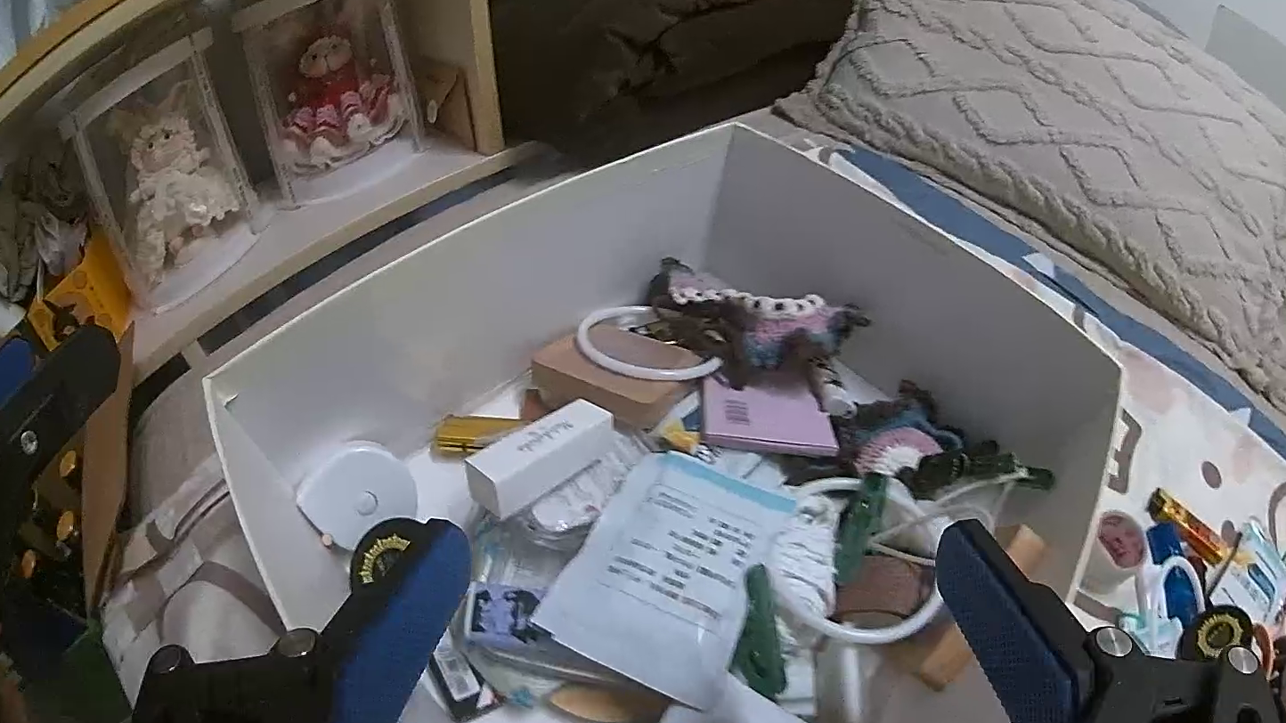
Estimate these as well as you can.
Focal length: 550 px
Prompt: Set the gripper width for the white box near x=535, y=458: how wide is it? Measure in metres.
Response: 0.026

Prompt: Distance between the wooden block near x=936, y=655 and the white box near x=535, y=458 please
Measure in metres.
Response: 0.170

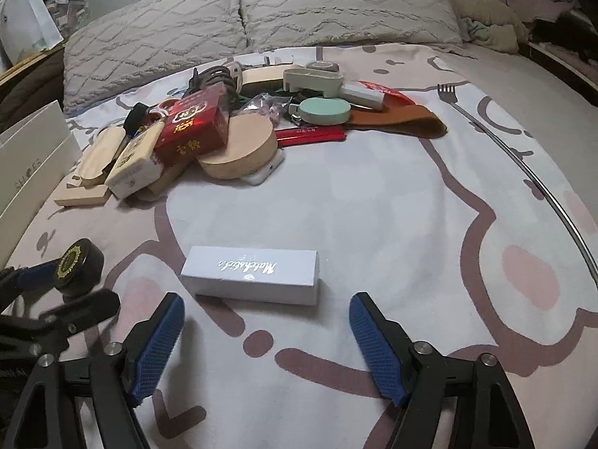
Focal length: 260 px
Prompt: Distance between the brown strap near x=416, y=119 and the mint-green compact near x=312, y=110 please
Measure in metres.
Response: 0.096

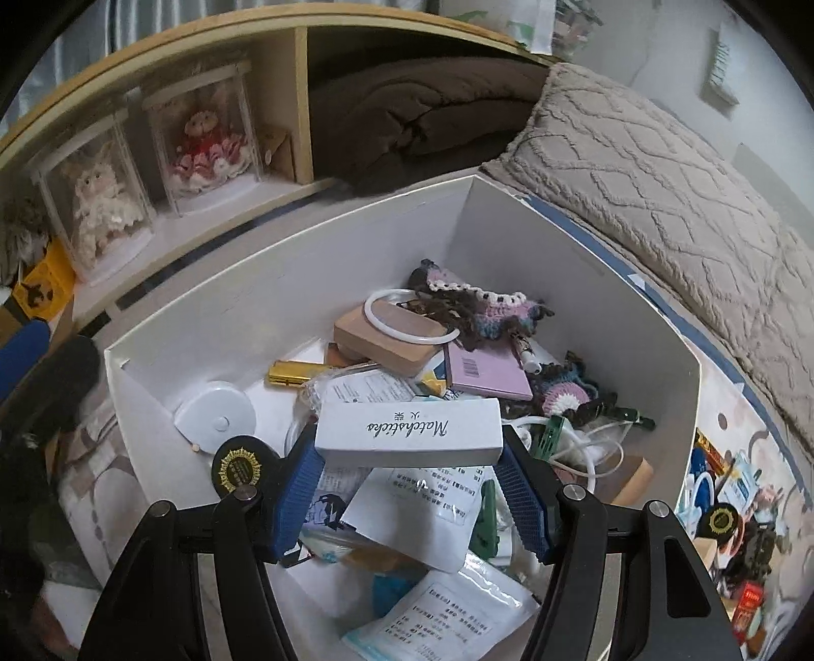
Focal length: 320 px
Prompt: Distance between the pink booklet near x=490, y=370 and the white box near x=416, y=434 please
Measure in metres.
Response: 0.148

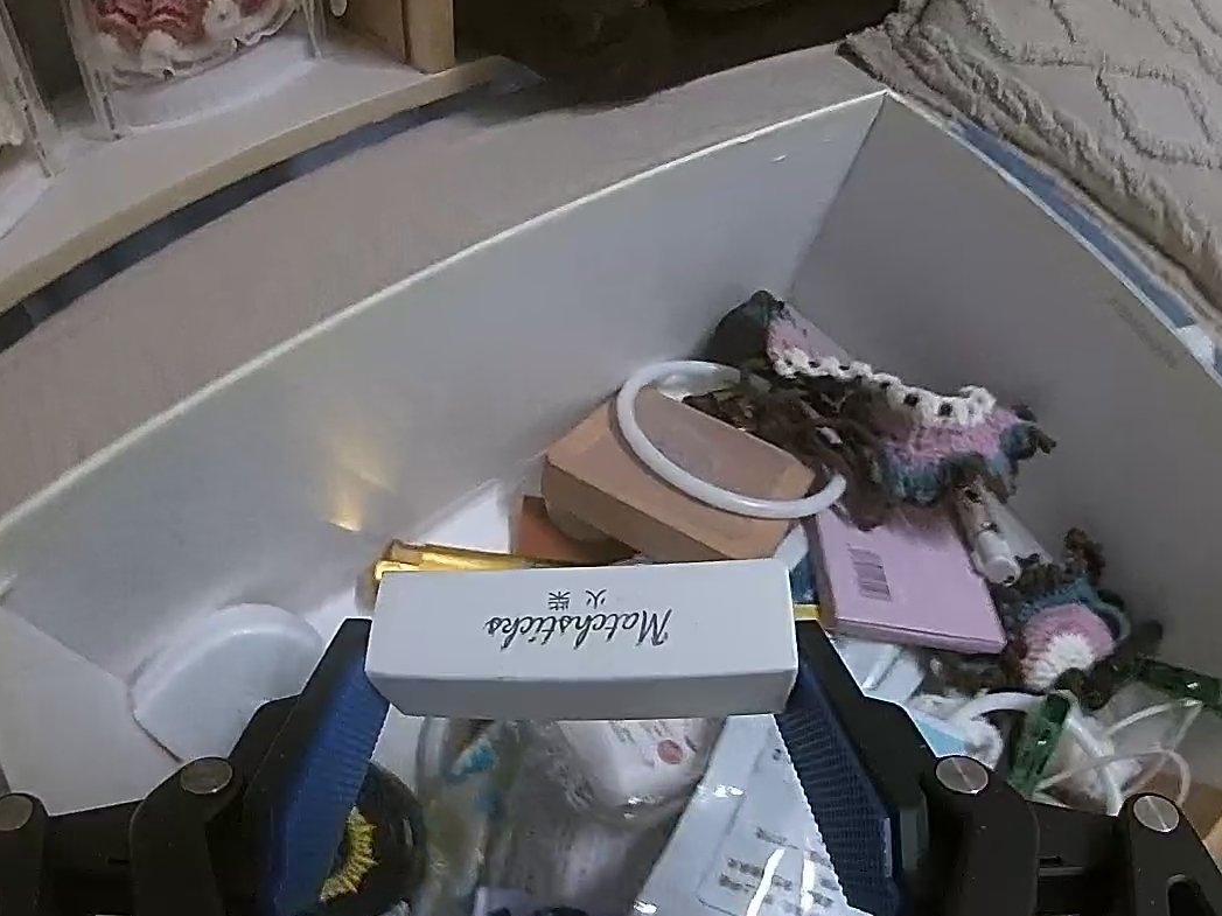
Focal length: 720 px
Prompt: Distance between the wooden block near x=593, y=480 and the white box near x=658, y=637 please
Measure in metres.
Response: 0.114

